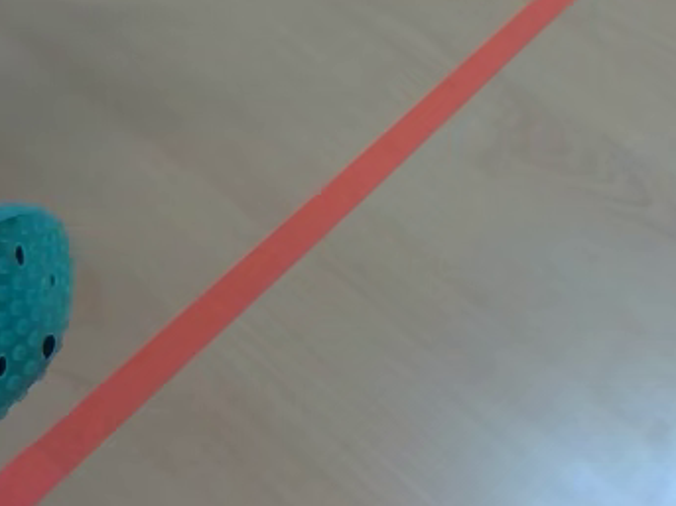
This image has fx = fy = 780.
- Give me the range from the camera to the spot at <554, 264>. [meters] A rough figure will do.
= 0.39
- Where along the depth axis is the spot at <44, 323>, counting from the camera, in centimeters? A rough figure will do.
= 11
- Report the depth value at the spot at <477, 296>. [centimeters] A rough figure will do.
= 38
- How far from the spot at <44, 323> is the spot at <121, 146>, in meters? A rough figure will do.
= 0.33
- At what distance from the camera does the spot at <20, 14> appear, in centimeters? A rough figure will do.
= 48
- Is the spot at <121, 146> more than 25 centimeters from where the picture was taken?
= yes
